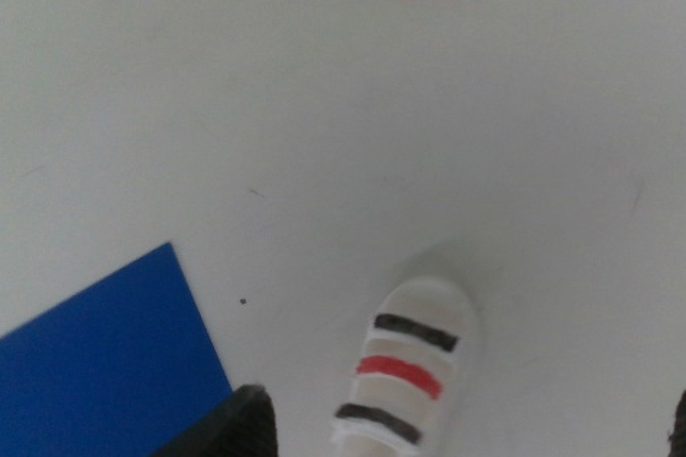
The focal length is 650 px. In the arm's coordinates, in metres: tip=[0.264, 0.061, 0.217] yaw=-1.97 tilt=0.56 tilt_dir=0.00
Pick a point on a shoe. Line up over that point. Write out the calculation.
Shoe: pixel (395, 389)
Where the gripper would land: (551, 391)
Error right in the picture: about -0.062 m
Error up in the picture: about 0.001 m
Picture right, in the arm's axes = (cos(yaw), sin(yaw)) = (cos(-1.97), sin(-1.97)) = (-0.389, -0.921)
Picture up, in the arm's axes = (-sin(yaw), cos(yaw)) = (0.921, -0.389)
Move = error right * picture right + error up * picture up = -0.062 * (-0.389, -0.921) + 0.001 * (0.921, -0.389) = (0.025, 0.057) m
New position = tip + move = (0.264, 0.061) + (0.025, 0.057) = (0.289, 0.118) m
Distance to move = sqrt(0.025^2 + 0.057^2) = 0.062 m
Lined up before moving (within 0.02 m)? 0.062 >= 0.02, so no
